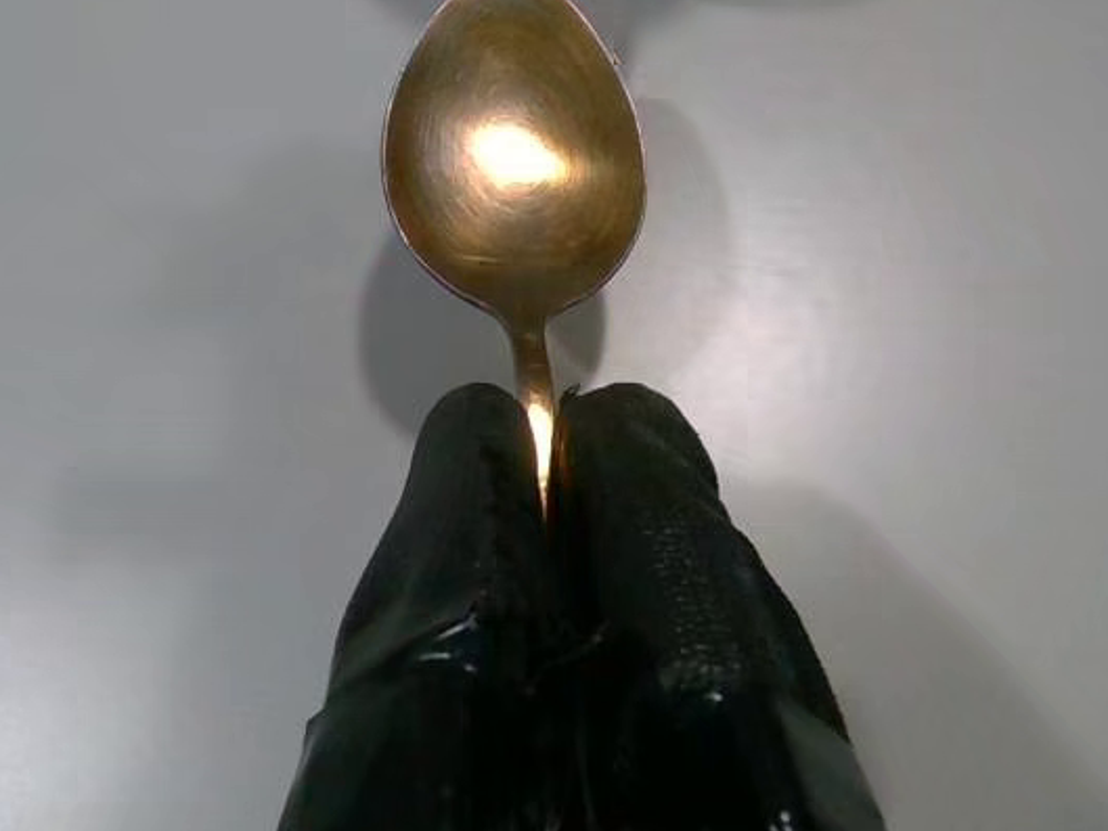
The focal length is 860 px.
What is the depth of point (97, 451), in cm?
14.0
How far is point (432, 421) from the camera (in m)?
0.095
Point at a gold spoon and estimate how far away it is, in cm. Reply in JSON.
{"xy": [510, 137], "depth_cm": 12.2}
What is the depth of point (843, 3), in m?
0.165
